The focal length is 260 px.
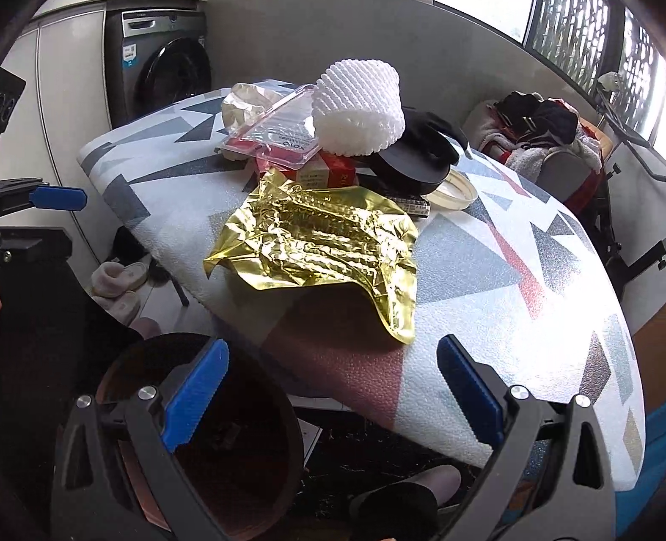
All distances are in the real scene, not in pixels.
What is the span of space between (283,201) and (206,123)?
305 mm

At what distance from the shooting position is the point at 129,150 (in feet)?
0.844

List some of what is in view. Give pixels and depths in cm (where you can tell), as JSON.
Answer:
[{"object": "dark round bin", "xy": [198, 440], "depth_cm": 29.3}, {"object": "red box", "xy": [338, 169], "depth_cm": 22.0}, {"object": "white foam net sleeve", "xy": [359, 114]}, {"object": "patterned table", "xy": [524, 334], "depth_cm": 15.7}, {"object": "black lid", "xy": [414, 165], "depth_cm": 21.9}, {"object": "crumpled gold foil wrapper", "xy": [325, 249], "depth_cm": 15.7}]

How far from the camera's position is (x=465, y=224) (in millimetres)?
240

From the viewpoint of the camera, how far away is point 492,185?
0.342 metres

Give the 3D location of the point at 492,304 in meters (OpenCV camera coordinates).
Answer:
(0.122, 0.027, 0.172)

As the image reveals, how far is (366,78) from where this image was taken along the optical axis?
0.567ft

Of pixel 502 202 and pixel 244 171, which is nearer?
pixel 244 171

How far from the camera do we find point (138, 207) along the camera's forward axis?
0.616 feet

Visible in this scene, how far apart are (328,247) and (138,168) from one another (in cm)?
26.1

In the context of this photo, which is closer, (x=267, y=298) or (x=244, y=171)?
(x=267, y=298)

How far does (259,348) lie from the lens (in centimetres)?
14.4

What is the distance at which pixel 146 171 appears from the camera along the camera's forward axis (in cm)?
22.3

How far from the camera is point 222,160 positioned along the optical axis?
0.252m

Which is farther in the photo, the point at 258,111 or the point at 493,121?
the point at 493,121

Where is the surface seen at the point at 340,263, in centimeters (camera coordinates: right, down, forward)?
(0.4, -0.4, 15.2)

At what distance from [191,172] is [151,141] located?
0.152 meters

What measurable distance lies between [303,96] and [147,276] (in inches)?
28.74
